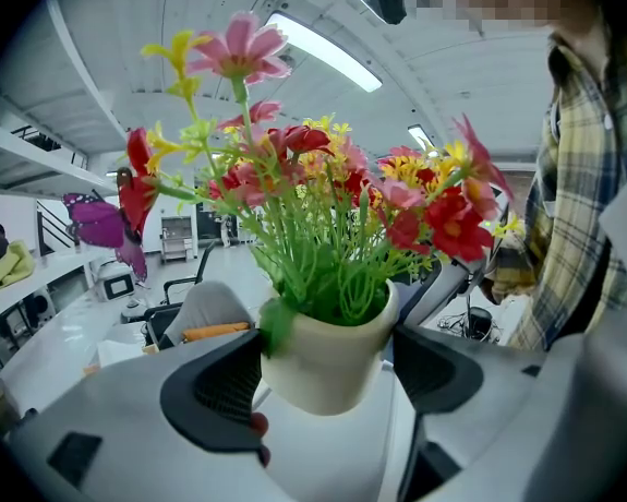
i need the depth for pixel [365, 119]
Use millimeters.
Around 2558 millimeters.
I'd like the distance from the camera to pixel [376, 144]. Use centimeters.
Around 349.7 centimeters.
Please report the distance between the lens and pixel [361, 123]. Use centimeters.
Around 274.1 centimeters.
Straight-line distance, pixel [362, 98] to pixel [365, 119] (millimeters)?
Around 609 millimeters.
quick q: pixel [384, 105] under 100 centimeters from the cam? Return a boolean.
False
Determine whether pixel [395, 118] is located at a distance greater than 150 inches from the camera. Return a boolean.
False
